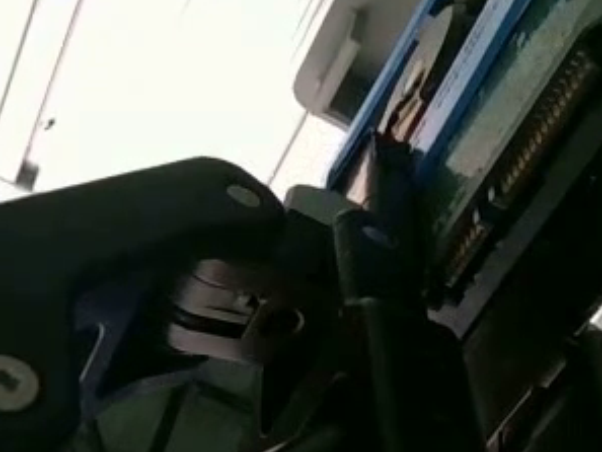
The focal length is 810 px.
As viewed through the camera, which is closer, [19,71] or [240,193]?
[240,193]

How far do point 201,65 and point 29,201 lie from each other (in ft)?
0.887

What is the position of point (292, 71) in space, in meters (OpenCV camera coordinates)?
(-0.003, -0.066, 0.353)

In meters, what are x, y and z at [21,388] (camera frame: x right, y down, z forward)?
(-0.024, 0.014, 0.072)

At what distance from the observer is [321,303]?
0.113 metres

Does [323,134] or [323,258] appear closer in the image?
[323,258]

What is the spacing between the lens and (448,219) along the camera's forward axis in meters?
0.124

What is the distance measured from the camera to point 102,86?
36.7 centimetres

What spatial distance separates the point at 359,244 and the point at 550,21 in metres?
0.045

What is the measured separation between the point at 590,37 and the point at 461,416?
53 millimetres

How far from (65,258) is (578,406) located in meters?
0.072

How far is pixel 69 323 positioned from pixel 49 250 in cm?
1.1

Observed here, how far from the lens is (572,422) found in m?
0.111

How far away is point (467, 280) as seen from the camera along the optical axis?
117 mm

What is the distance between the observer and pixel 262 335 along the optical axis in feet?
0.364

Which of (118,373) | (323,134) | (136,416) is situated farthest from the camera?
(136,416)

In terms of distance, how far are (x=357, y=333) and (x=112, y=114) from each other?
30.0 cm

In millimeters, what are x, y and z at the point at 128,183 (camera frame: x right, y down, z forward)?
(-21, -5, 104)

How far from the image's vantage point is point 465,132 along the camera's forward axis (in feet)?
0.457

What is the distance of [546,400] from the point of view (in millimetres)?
120

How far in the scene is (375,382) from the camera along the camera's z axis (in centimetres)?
8.3

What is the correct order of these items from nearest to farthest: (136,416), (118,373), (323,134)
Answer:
(118,373)
(323,134)
(136,416)
